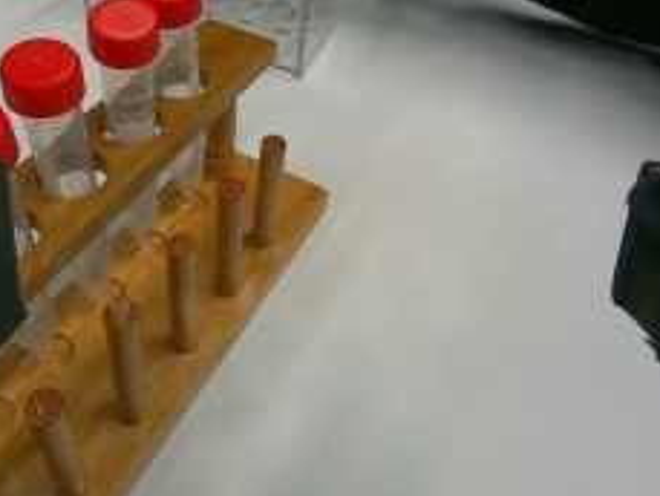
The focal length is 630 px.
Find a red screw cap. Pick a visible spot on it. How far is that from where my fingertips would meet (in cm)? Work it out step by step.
Where the fingertips would meet: pixel (313, 195), depth ≈ 11.2 cm
Red screw cap: pixel (38, 64), depth ≈ 15.9 cm
Forward = object depth - fingertip depth = 15.9 - 11.2 = 4.7 cm
Right of the fingertips ≈ -6.6 cm
Down from the fingertips ≈ -3.0 cm
Total distance = sqrt(forward^2 + right^2 + down^2) = sqrt(4.7^2 + (-6.6)^2 + (-3.0)^2) = 8.6 cm
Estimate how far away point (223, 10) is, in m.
0.385
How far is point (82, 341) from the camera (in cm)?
23.1
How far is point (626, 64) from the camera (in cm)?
41.9
